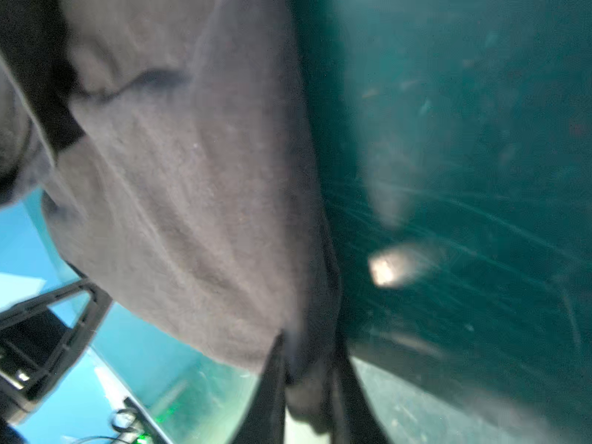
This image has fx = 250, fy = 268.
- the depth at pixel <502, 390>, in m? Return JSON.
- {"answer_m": 0.069}
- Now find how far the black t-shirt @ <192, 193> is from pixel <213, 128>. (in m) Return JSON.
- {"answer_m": 0.022}
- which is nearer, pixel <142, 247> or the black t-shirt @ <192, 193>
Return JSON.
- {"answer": "black t-shirt @ <192, 193>"}
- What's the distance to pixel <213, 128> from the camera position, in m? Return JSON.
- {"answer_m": 0.064}
